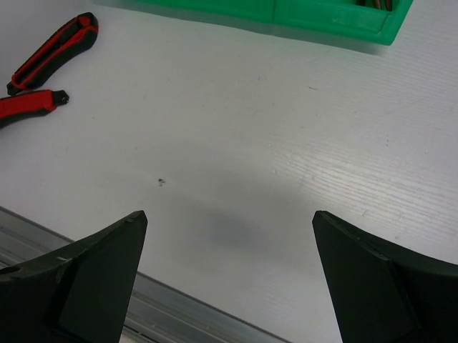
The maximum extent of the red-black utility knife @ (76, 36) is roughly 16.0 cm.
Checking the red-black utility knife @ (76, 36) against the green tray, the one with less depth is the green tray.
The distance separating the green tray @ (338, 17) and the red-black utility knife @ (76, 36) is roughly 31.6 cm.
